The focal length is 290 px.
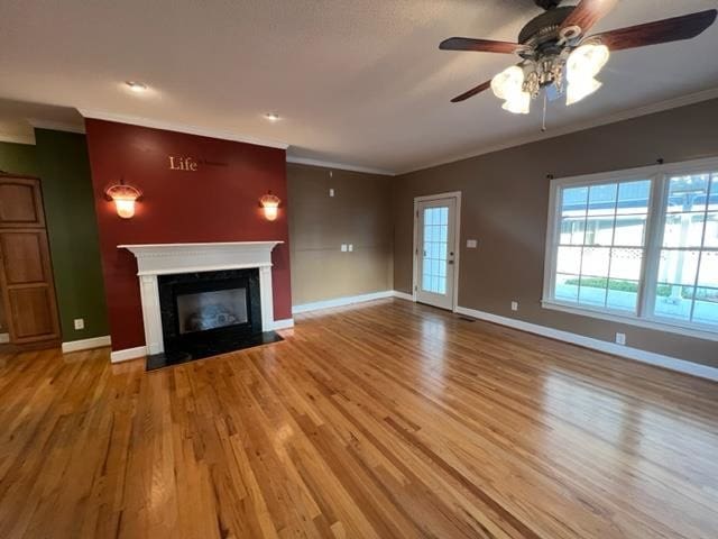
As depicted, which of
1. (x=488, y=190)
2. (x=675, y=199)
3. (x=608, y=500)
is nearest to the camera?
(x=608, y=500)

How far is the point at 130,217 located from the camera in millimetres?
3203

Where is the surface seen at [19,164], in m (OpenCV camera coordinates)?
(-4.36, -1.35, 3.75)

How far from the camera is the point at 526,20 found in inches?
68.1

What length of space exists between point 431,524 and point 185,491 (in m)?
1.31

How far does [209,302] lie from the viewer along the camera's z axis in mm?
3826

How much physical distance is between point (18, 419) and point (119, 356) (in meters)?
1.00

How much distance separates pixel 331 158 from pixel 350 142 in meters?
1.01

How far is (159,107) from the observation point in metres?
2.85

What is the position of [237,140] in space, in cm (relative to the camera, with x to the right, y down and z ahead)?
(-156, -164, 374)

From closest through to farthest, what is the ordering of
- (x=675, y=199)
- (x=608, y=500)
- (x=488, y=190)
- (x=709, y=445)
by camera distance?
(x=608, y=500) → (x=709, y=445) → (x=675, y=199) → (x=488, y=190)

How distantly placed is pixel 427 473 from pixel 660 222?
335 centimetres

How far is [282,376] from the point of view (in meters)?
2.89

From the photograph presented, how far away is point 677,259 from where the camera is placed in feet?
9.46

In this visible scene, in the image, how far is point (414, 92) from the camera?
2.57 meters

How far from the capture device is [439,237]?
533cm

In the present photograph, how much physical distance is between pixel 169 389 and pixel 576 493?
3.10 meters

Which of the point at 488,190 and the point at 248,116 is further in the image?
the point at 488,190

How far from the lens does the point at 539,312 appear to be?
3.94 m

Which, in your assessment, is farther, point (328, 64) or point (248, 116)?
point (248, 116)

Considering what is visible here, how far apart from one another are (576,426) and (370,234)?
4.47m

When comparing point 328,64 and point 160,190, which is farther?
point 160,190

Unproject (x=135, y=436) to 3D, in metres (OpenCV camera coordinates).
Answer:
(-1.57, 1.17, 2.05)
